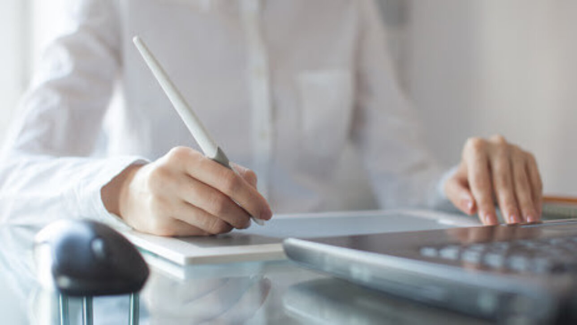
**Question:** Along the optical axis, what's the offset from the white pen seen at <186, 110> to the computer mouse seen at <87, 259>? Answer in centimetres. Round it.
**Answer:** -14 centimetres

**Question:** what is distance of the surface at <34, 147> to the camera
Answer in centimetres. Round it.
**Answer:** 85 centimetres

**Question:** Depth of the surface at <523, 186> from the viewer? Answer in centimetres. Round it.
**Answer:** 75 centimetres

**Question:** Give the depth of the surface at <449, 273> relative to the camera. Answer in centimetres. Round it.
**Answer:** 41 centimetres

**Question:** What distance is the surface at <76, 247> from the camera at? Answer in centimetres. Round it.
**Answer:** 46 centimetres

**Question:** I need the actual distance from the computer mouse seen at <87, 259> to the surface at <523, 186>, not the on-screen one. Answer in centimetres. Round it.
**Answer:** 44 centimetres

